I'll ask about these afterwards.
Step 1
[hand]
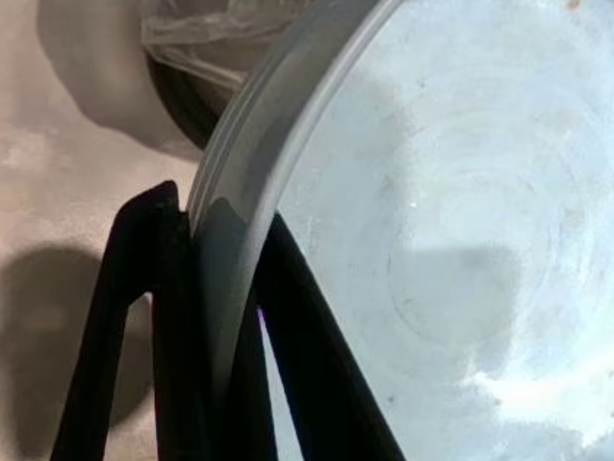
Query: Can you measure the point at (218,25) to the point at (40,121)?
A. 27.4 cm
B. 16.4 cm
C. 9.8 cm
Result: A
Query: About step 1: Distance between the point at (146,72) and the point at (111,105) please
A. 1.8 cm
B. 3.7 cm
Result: B
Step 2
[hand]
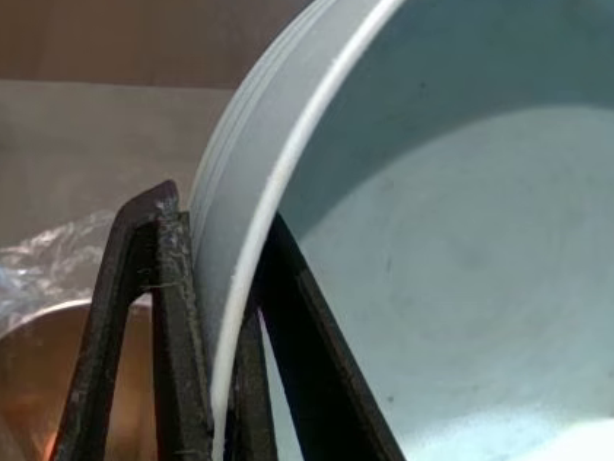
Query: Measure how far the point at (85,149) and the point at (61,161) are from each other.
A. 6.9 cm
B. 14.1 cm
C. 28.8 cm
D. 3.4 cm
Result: D
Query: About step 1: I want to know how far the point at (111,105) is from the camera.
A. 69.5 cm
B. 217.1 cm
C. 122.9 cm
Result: A
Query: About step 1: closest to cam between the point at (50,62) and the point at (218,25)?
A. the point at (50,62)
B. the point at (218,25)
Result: B
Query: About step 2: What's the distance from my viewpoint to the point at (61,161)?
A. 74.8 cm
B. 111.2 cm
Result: B
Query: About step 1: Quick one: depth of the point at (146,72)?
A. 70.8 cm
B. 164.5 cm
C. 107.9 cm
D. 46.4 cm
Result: A
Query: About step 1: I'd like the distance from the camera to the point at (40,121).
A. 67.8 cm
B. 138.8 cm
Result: A
